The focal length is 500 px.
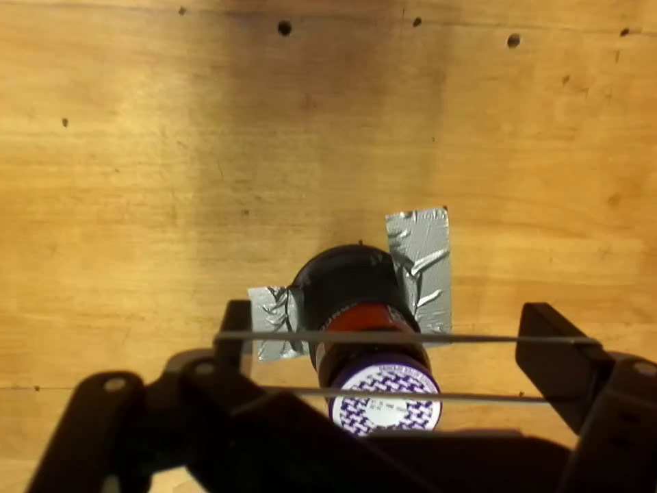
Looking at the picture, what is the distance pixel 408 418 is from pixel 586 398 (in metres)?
0.177

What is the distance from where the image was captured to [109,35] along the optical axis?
329 millimetres

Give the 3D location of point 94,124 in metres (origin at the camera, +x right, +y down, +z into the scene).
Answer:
(-0.166, -0.087, 0.347)

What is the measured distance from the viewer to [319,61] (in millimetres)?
350

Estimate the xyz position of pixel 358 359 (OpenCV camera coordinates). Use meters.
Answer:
(0.017, 0.064, 0.287)

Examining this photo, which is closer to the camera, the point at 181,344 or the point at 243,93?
the point at 243,93

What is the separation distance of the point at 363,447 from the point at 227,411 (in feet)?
0.092

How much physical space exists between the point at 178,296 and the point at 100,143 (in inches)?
5.16

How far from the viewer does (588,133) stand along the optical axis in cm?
39.0

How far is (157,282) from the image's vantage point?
1.289 feet

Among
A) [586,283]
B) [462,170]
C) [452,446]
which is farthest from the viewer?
[586,283]

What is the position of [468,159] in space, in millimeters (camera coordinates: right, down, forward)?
(105, -65, 387)

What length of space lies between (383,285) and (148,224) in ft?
0.601

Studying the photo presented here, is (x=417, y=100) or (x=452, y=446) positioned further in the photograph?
(x=417, y=100)

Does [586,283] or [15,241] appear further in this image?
[586,283]

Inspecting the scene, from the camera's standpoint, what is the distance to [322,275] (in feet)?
1.278

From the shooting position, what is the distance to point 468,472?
0.087 meters

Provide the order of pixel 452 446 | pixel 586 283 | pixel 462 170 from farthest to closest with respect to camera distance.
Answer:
1. pixel 586 283
2. pixel 462 170
3. pixel 452 446

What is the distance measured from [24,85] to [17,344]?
8.20 inches

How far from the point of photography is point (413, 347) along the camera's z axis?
30.4cm

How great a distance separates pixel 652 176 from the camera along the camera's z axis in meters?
0.407

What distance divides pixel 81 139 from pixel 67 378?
0.206 metres

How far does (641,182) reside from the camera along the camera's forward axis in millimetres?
408
